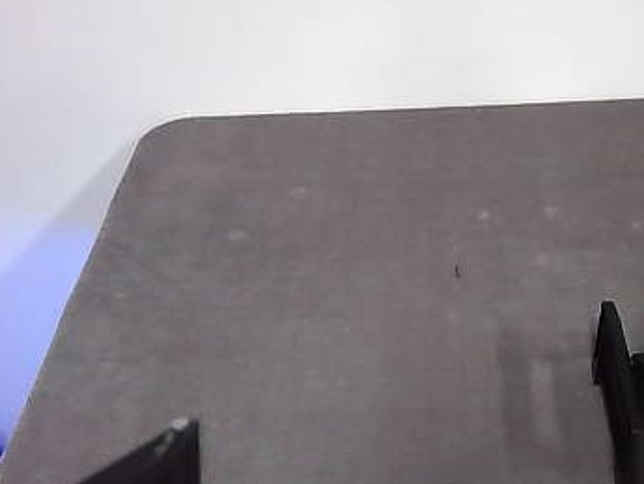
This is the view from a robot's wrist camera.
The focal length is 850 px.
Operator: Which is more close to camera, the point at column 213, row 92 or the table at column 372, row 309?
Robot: the table at column 372, row 309
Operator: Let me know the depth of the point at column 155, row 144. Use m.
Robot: around 0.957 m
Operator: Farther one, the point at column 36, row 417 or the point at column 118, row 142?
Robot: the point at column 118, row 142
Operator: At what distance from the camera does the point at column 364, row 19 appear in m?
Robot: around 0.898 m
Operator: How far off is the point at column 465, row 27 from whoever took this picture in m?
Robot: around 0.890 m
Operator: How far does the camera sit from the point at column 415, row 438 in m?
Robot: around 0.610 m
